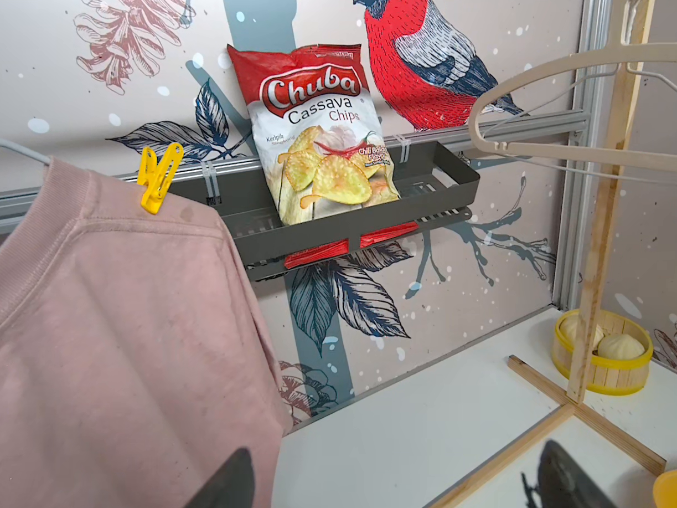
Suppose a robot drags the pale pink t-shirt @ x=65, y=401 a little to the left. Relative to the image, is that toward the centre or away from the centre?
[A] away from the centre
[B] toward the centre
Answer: A
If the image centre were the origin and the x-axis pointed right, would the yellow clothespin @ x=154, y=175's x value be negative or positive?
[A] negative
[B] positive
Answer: A
